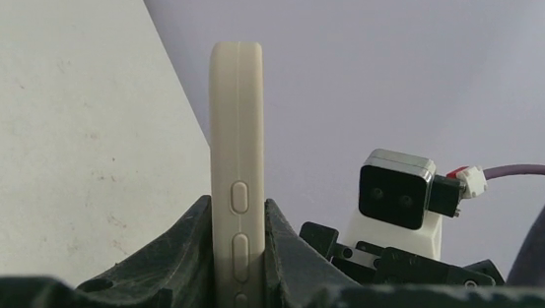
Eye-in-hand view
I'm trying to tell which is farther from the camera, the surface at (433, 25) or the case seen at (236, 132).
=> surface at (433, 25)
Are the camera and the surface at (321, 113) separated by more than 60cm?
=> yes
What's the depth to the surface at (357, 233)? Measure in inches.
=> 11.1
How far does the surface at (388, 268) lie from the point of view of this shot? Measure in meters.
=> 0.254
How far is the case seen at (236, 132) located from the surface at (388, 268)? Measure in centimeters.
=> 18.9
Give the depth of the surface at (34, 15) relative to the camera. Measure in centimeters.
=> 48.5
